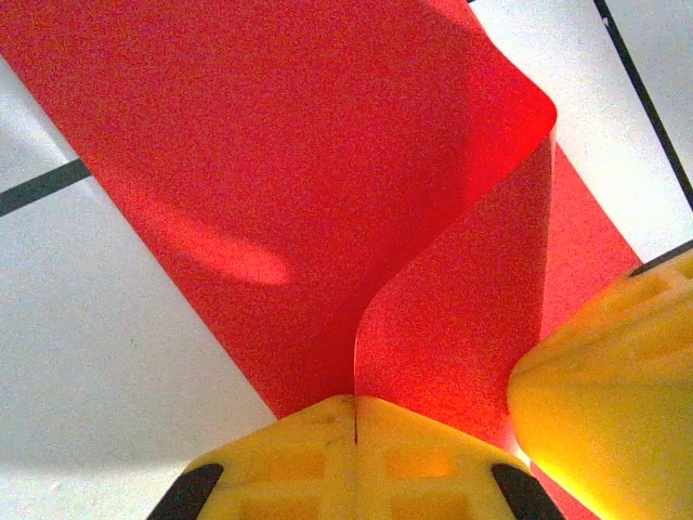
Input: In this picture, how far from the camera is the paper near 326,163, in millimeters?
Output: 97 mm
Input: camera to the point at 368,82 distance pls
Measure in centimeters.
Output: 10.0 cm
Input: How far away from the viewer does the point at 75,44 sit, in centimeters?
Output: 8.4 cm
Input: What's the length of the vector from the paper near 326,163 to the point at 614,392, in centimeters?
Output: 6.9 cm
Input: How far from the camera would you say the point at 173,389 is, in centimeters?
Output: 8.6 cm
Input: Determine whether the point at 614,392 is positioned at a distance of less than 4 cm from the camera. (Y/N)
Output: N
